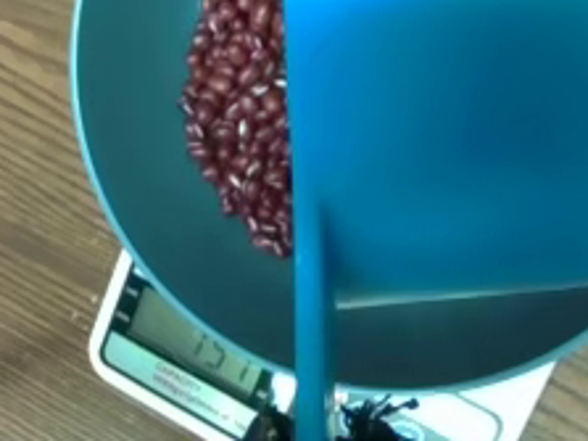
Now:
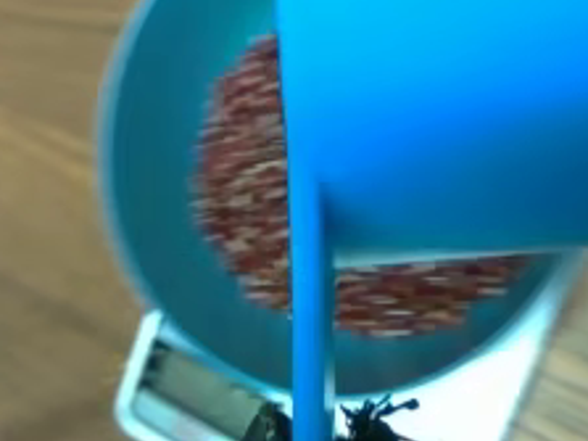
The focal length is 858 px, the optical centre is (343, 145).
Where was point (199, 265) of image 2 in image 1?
[187, 203]
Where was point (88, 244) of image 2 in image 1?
[43, 157]
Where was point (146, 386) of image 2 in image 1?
[118, 329]
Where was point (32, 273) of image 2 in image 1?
out of view
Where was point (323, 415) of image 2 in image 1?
on the gripper
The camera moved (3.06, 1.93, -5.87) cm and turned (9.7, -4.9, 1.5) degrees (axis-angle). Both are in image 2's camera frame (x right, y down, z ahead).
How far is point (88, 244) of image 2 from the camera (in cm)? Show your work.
Same point in image 1: (43, 157)
Lens distortion: small
Corrected for the turn = (43, 157) rotated by (-9.7, 4.9, -1.5) degrees = (121, 309)
Shift in y = 309 - 244 = 65 px
Pixels from centre = 309 - 145 = 164 px
Depth = (focal length * move down - pixels from centre * move ahead) / shift = (858 * 1.93 - 164 * (-5.87)) / 65 = (1655.94 - (-962.68)) / 65 = 2618.62 / 65 = 40.3 cm
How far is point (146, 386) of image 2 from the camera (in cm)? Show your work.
Same point in image 1: (118, 329)
Lens distortion: small
Corrected for the turn = (118, 329) rotated by (-9.7, 4.9, -1.5) degrees = (192, 488)
Shift in y = 488 - 386 = 102 px
Pixels from centre = 488 - 145 = 343 px
Depth = (focal length * move down - pixels from centre * move ahead) / shift = (858 * 1.93 - 343 * (-5.87)) / 102 = (1655.94 - (-2013.41)) / 102 = 3669.35 / 102 = 36.0 cm
